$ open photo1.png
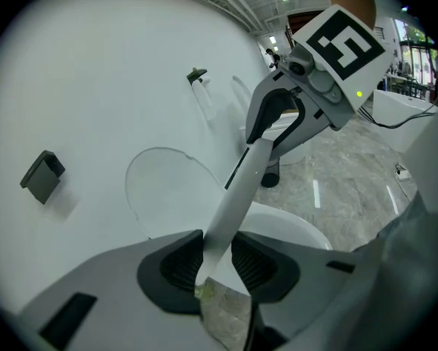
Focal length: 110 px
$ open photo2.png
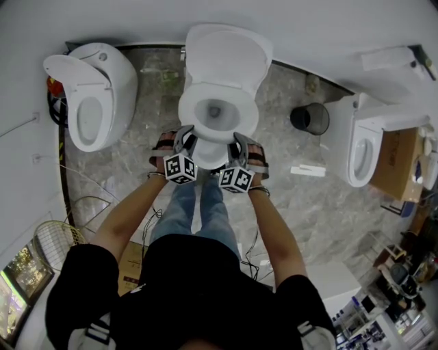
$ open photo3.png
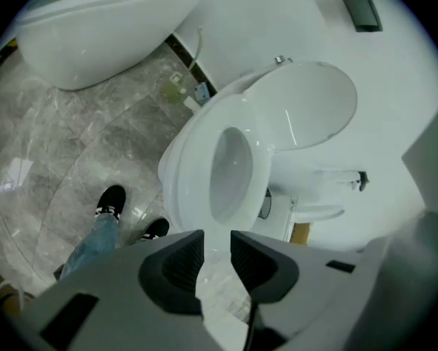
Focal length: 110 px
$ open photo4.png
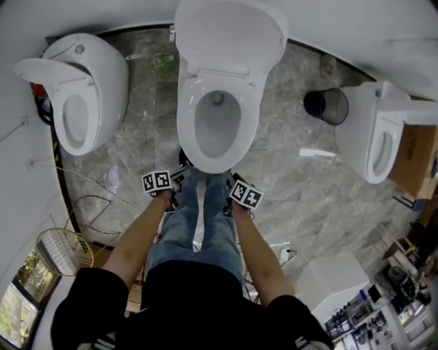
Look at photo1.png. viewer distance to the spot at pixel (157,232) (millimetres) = 316
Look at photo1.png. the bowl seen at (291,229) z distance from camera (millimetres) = 379
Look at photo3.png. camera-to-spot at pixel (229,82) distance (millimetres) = 621
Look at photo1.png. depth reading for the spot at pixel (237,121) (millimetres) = 1295
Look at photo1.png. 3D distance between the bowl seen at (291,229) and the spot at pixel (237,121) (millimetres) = 1274
